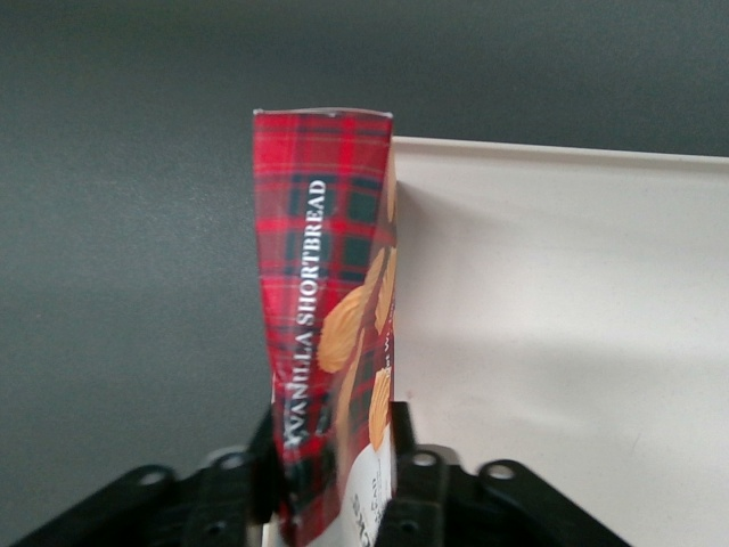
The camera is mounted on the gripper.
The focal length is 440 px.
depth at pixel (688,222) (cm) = 22.8
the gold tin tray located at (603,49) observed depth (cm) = not in frame
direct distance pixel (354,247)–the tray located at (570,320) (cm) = 16.2
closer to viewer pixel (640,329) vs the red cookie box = red cookie box
